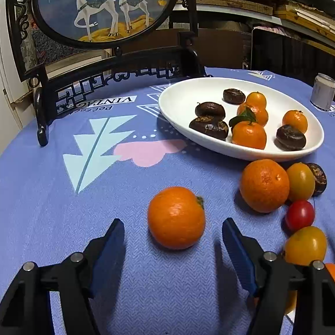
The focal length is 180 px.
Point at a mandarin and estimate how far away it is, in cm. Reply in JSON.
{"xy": [176, 217], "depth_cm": 10.6}
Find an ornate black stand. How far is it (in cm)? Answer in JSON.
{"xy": [107, 78], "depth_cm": 31.4}
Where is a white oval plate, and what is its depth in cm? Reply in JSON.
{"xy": [185, 101], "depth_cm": 28.2}
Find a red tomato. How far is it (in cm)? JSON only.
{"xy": [300, 214], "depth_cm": 11.9}
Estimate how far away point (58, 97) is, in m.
0.278
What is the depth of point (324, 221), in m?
0.132
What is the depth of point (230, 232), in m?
0.098
